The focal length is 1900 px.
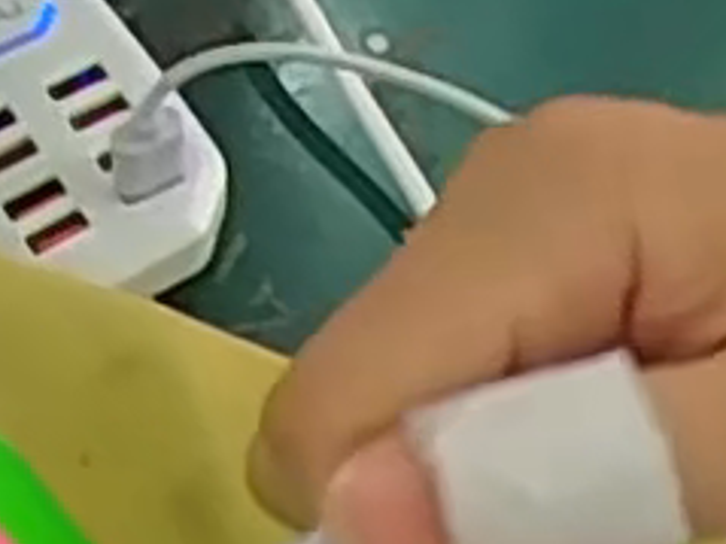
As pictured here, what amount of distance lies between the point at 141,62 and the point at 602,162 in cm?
18.6

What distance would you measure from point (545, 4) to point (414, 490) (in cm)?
25.3

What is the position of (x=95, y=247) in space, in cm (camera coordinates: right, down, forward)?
(-5.0, -0.5, 35.3)

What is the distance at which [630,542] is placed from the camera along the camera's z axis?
19.4 centimetres

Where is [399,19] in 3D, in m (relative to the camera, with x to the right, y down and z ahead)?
(0.008, -0.055, 0.421)

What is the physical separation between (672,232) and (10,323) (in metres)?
0.160

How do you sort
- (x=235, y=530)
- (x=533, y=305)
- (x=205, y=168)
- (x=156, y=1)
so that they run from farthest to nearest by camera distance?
(x=156, y=1), (x=205, y=168), (x=235, y=530), (x=533, y=305)

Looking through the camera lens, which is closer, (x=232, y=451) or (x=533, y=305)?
(x=533, y=305)

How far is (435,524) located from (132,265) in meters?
0.171

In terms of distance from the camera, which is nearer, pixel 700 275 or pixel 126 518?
pixel 700 275

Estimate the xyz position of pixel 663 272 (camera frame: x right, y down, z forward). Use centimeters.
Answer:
(3.2, 0.0, 20.6)

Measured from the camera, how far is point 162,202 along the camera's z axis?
0.356 m

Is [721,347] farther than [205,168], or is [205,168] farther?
[205,168]

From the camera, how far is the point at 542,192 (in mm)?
204

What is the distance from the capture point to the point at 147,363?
335 millimetres

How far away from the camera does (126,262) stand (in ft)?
1.156

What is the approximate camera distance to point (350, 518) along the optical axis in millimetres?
191

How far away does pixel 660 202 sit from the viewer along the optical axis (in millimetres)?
206

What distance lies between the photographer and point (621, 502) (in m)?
0.192

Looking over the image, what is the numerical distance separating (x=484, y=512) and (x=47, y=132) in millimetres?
195

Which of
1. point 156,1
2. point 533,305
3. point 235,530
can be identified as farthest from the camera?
point 156,1

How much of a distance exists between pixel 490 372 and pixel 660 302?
0.79 inches

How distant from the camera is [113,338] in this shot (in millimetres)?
335
